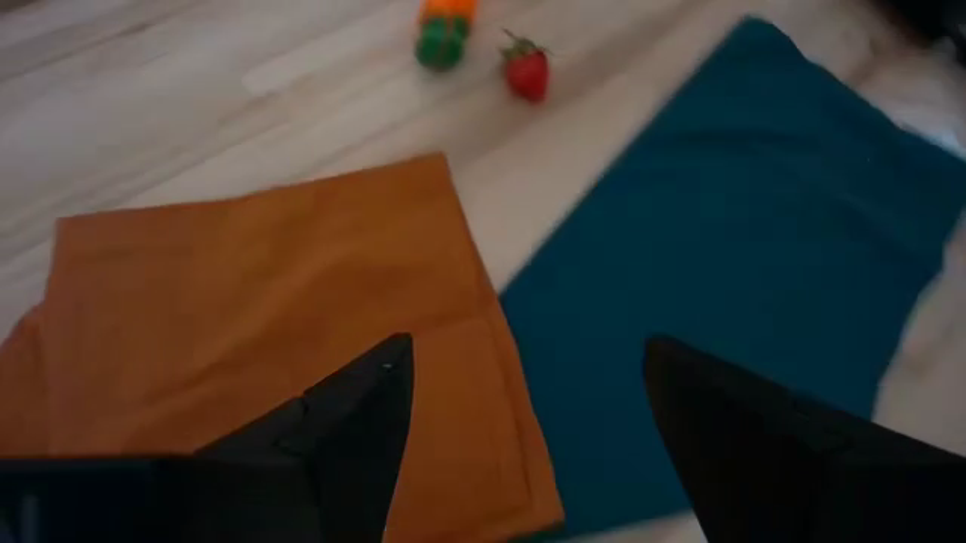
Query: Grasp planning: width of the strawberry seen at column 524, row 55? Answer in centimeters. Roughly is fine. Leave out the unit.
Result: 3
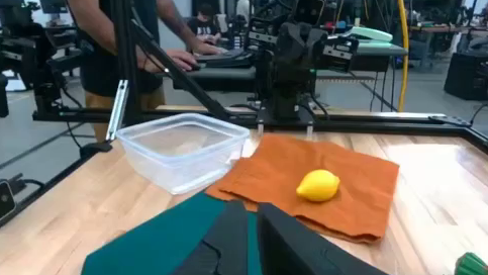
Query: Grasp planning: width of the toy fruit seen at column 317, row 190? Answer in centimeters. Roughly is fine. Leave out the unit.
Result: 5
